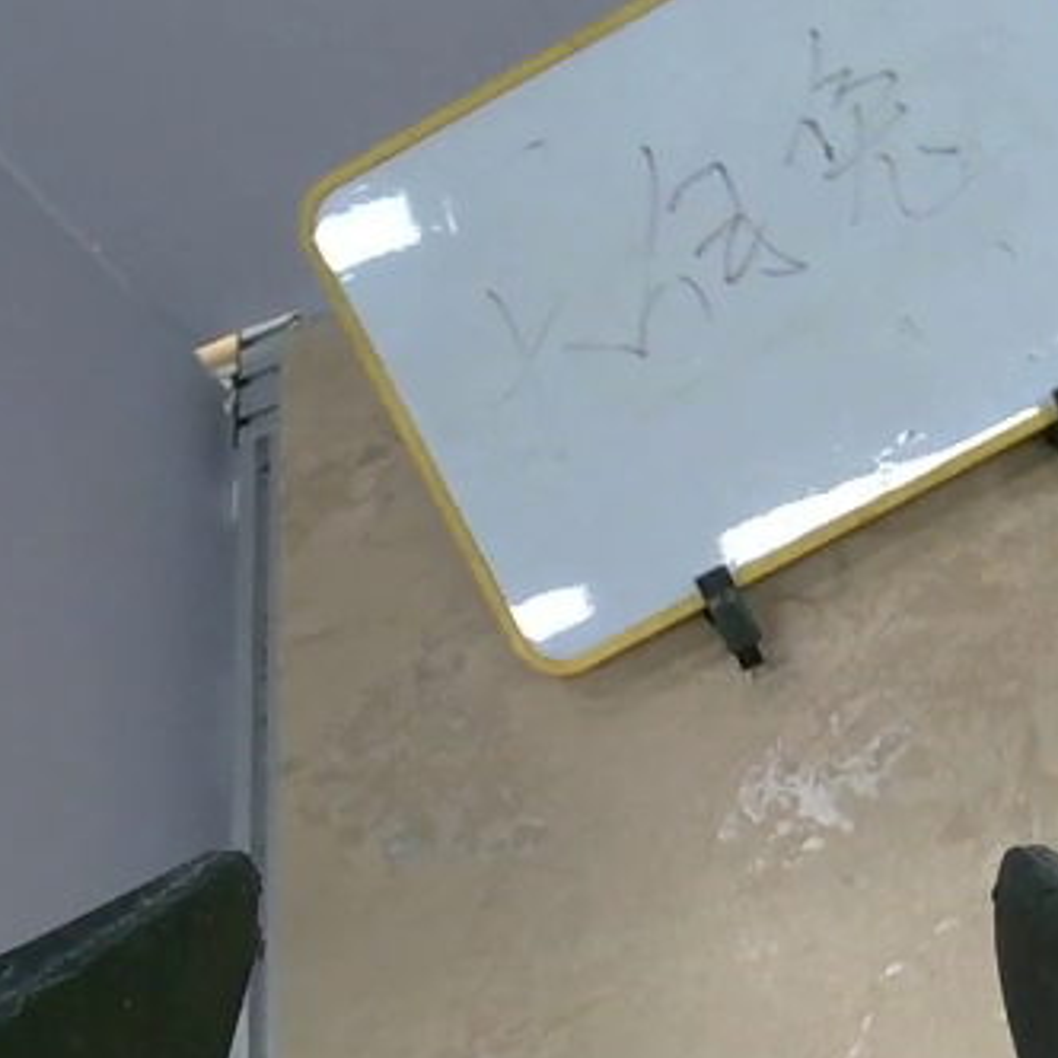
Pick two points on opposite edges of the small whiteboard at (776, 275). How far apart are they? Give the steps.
Real size ≈ 21.0 cm
Endpoints: (635, 8), (896, 501)
Apparent size = √((896 - 635)² + (501 - 8)²) = 558 px
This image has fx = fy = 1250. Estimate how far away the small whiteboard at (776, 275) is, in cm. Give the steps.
Depth = focal length · real size / apparent size = 1250 · 21.0 / 558 = 47.0 cm
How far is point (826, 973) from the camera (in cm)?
41.7
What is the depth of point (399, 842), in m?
0.495
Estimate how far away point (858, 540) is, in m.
0.491
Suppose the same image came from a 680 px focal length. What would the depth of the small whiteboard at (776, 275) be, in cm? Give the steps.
Depth = focal length · real size / apparent size = 680 · 21.0 / 558 = 25.6 cm
